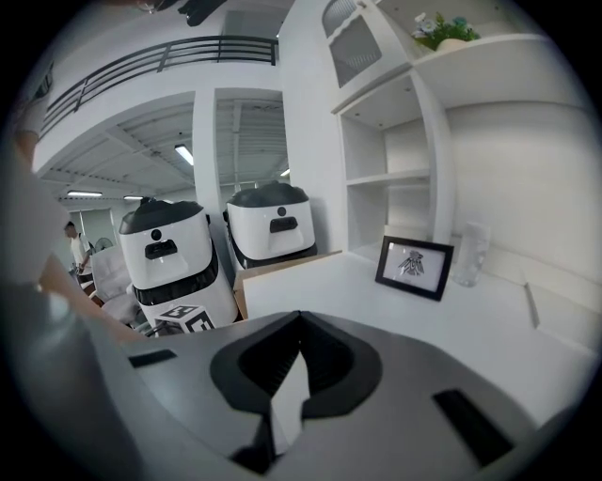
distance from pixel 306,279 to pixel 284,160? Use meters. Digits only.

4.560

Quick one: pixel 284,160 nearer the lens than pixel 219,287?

no

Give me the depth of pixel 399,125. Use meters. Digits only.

0.389

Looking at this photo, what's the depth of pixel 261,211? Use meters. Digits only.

0.716

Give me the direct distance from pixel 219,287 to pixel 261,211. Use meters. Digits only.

0.531

